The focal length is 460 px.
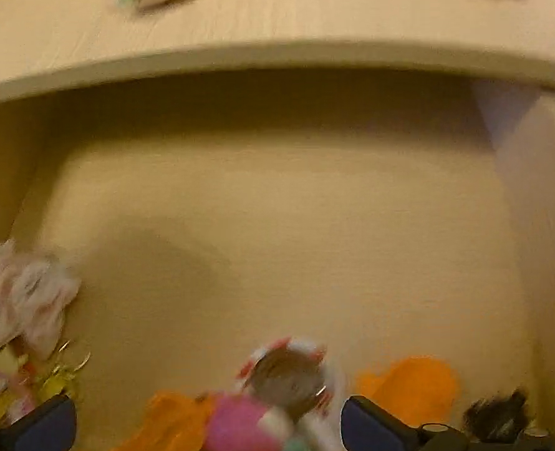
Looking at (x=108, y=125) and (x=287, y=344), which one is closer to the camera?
(x=287, y=344)

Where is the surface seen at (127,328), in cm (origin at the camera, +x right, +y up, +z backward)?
(-8.6, -5.8, -25.5)

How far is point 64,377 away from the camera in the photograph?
243mm

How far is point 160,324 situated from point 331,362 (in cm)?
9.8

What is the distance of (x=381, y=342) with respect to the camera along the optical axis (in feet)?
0.79

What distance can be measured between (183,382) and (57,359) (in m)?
0.08

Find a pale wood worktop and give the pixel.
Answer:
(52, 51)

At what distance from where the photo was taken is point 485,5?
8.69 inches

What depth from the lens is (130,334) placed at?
0.25m

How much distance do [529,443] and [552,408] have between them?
0.541 feet

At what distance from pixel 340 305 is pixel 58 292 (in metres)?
0.17

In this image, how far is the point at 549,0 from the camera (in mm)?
231

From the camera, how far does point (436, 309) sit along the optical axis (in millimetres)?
248

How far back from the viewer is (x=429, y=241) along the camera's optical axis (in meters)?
0.27

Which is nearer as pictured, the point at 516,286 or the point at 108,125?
the point at 516,286

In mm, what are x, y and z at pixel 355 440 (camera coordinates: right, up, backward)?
(22, -55, -112)

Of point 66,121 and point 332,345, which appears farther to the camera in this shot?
point 66,121

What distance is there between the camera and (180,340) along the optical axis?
0.817 ft
